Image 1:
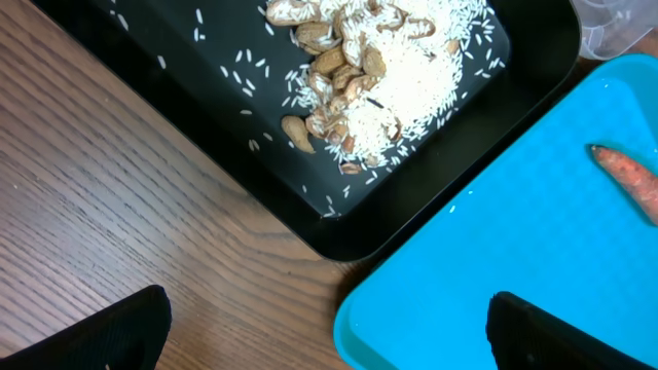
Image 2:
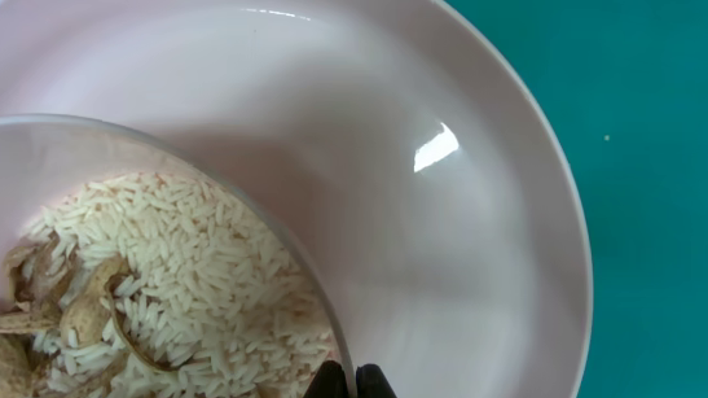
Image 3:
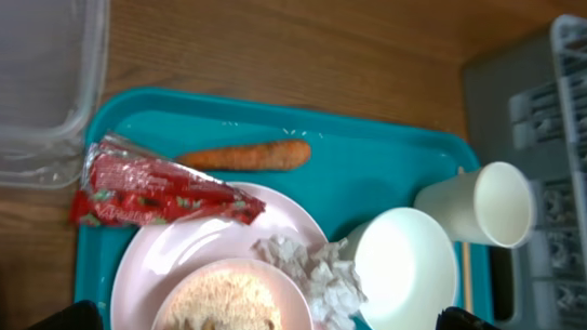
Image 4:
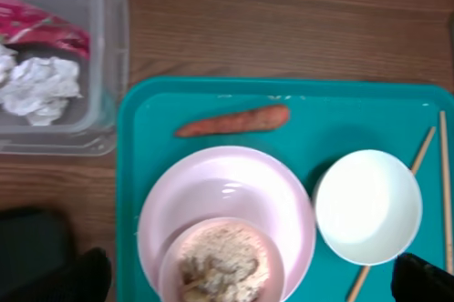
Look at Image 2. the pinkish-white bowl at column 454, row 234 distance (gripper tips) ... 53 millimeters
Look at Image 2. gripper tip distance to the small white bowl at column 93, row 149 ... 87 millimeters
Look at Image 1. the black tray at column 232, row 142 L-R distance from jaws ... Left 56 millimeters
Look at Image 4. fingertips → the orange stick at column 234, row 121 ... 231 millimeters
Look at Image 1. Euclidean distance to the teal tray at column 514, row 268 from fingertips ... 233 millimeters
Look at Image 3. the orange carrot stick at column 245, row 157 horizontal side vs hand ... Left
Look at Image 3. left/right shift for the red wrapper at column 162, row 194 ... Left 75 millimeters
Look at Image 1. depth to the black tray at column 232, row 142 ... 193 millimeters
